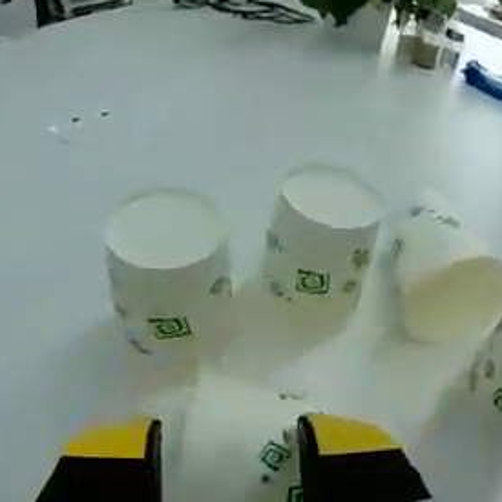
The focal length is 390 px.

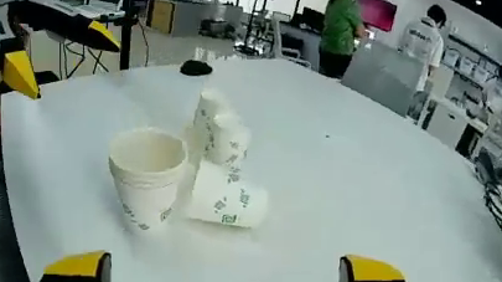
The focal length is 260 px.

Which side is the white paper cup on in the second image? left
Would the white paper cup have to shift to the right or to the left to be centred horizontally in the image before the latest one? left
